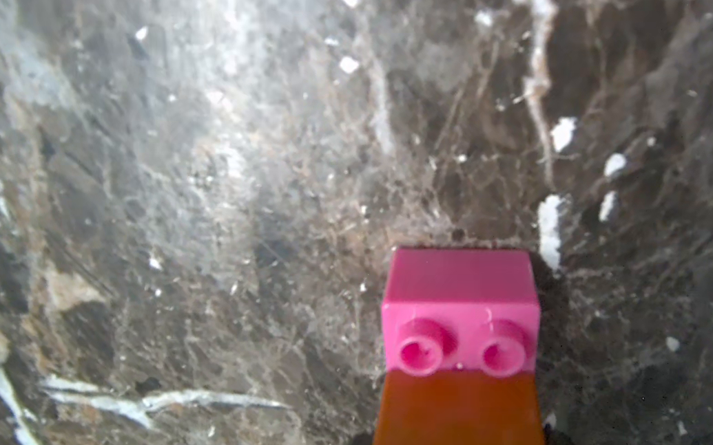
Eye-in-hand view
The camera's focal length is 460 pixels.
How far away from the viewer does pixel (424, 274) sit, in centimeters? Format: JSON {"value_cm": 10.1}
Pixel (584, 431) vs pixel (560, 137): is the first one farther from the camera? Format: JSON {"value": true}
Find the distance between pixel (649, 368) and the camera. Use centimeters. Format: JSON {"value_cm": 11.1}
